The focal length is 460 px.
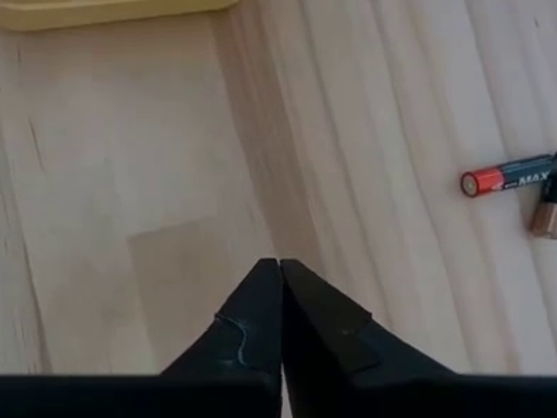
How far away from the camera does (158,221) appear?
0.717 ft

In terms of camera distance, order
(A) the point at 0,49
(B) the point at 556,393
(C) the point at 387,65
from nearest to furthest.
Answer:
1. (B) the point at 556,393
2. (A) the point at 0,49
3. (C) the point at 387,65

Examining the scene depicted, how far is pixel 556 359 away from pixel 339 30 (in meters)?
0.212

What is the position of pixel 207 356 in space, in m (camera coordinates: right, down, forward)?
(-0.010, 0.020, 0.062)

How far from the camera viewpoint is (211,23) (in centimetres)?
23.2

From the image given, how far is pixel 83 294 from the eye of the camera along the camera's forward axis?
8.17 inches

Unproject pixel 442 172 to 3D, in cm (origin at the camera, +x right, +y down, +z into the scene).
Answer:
(8.7, -2.0, 25.5)

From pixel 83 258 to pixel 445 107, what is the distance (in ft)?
0.674

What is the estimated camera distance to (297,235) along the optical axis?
0.234 metres

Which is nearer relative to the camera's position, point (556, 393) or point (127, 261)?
point (556, 393)

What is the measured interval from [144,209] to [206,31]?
9.7cm

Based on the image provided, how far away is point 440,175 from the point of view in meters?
0.255

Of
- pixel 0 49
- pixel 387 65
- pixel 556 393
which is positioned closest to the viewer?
pixel 556 393

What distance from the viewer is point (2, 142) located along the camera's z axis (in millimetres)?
204

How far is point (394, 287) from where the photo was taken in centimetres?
24.4

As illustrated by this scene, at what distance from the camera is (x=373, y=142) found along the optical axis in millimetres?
248

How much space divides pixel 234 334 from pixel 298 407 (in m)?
0.025

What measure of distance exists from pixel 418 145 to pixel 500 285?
0.284 ft

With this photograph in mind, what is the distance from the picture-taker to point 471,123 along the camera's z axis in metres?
0.262

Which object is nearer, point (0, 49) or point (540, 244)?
point (0, 49)

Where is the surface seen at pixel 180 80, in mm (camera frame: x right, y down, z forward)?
(-50, -65, 226)

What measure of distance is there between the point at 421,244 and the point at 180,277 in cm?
12.7

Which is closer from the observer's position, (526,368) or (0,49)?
(0,49)
